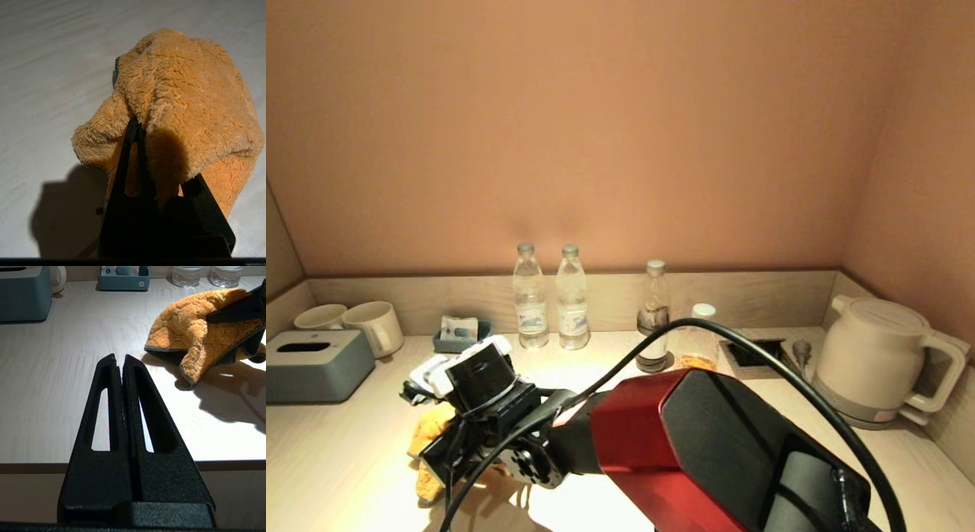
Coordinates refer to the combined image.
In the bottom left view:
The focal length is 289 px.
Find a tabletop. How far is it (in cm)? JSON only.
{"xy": [8, 389], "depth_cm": 41.2}
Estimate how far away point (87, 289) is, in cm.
68.7
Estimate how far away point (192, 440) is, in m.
0.328
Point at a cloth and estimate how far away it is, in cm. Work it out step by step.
Location: (200, 328)
Edges: (153, 354), (251, 319)
Apparent span = sqrt((251 - 153)^2 + (354 - 319)^2) = 104 px
Real span: about 14.9 cm
Depth = focal length * real span / apparent span = 289 * 14.9 / 104 = 41.4 cm
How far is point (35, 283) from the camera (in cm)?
51.0
